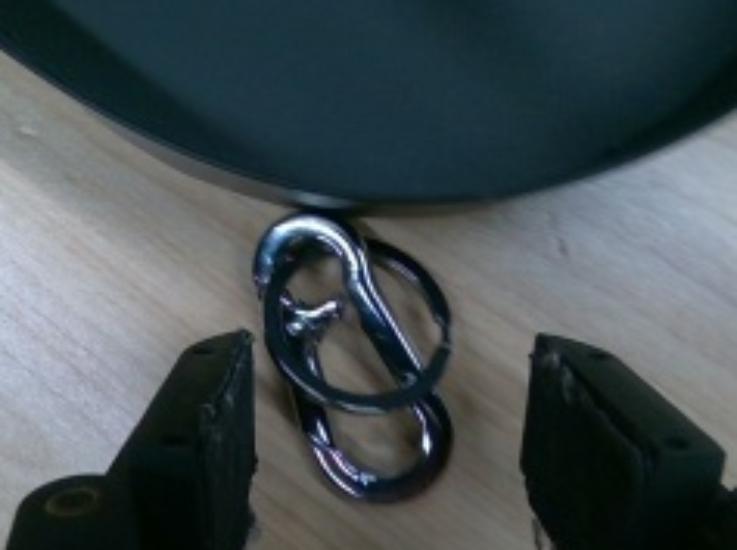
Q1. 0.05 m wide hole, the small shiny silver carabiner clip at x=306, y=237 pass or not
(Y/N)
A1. Y.

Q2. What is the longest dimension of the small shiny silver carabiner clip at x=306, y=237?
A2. Roughly 0.047 m.

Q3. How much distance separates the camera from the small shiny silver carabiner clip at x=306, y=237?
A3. Roughly 0.109 m.

